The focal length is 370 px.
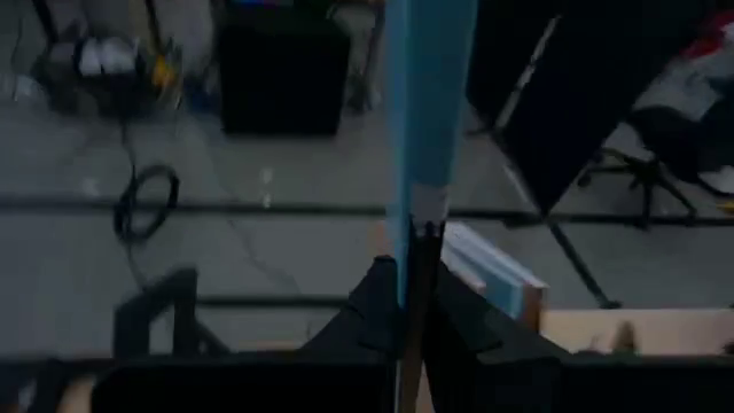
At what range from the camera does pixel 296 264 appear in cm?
145.3

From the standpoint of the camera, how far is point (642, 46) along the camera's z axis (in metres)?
1.436

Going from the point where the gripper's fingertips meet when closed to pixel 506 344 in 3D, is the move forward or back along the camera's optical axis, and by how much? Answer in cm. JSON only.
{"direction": "back", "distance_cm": 5.0}

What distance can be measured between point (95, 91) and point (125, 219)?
3.221ft

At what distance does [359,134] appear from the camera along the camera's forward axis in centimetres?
218.8

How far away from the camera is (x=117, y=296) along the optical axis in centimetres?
120.0

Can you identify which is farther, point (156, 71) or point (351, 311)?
point (156, 71)

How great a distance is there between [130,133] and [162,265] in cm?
85.6

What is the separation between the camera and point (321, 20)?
5.804 ft

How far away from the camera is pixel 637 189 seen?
93.23 inches

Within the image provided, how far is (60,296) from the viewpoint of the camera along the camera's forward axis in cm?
116.9

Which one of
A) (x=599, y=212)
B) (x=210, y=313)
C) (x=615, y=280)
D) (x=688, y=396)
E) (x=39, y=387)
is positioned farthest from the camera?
(x=599, y=212)

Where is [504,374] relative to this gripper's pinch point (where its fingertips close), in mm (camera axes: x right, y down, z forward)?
(7, 2, -62)

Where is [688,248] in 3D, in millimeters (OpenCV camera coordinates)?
(1808, 216, 2080)

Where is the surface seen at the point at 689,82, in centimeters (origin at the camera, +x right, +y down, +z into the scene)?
(213.9, -85.7, 245.3)

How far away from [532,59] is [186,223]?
2042 mm

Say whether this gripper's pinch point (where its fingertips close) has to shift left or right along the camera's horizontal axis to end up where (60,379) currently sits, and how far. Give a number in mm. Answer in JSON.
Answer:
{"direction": "left", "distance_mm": 346}

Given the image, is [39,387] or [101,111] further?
[101,111]

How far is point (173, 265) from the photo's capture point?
1.333 m

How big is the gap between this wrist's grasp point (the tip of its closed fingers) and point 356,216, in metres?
1.599

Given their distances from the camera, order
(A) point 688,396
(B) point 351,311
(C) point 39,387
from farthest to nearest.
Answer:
(C) point 39,387 > (B) point 351,311 > (A) point 688,396

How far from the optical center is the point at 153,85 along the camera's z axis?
1.898 metres

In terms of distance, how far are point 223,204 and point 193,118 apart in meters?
0.679

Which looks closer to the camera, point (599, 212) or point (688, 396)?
point (688, 396)

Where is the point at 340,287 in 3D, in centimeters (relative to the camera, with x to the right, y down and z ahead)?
(-11.3, 29.4, 142.0)

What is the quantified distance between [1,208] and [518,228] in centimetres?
219.7

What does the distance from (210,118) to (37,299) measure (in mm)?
1169
